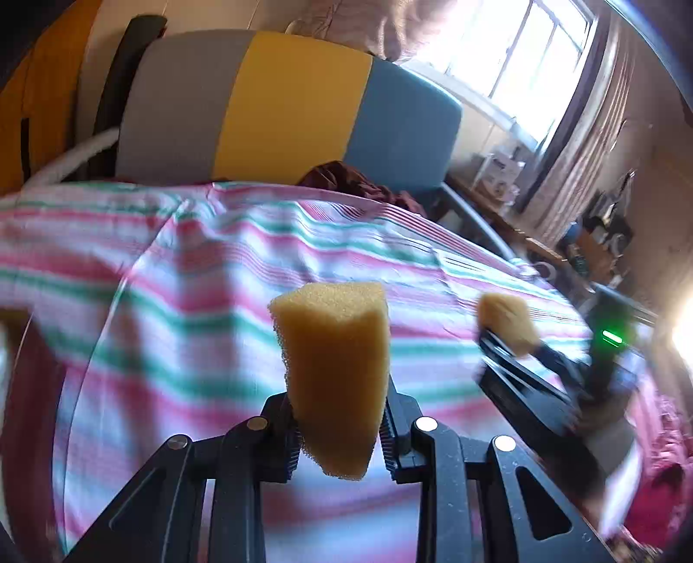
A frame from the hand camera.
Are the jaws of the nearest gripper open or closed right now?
They are partly open, with a piece of yellow sponge between them.
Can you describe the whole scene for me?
A black gripper holds a yellow spongy piece in front of a bed covered with a pink, green and white striped sheet. The bed has a rounded headboard in grey, yellow and blue, and a bright window with curtains is behind it. On the right, another black device with a green light is near a second, blurry yellowish piece.
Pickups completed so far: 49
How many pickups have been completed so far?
So far, 49 pickups have been completed.
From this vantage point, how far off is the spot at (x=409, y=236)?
around 352 millimetres
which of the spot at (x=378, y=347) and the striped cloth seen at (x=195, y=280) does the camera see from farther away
the striped cloth seen at (x=195, y=280)
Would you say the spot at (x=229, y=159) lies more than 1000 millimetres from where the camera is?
nope
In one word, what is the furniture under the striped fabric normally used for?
Sleeping
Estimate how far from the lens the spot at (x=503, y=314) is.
around 211 millimetres
